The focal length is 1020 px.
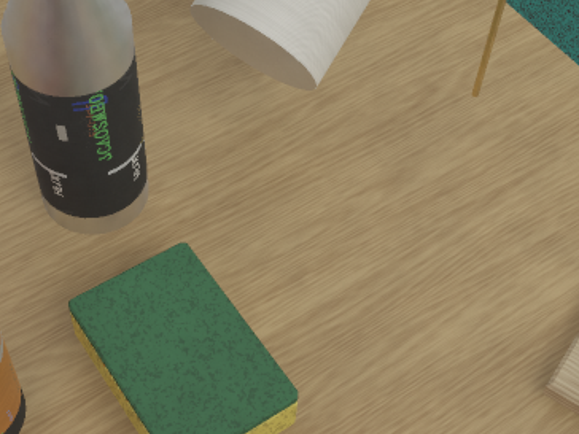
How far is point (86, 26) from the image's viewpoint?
0.433 metres

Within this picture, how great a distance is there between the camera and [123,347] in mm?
468

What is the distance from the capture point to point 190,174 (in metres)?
0.567

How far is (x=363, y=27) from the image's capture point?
642 millimetres
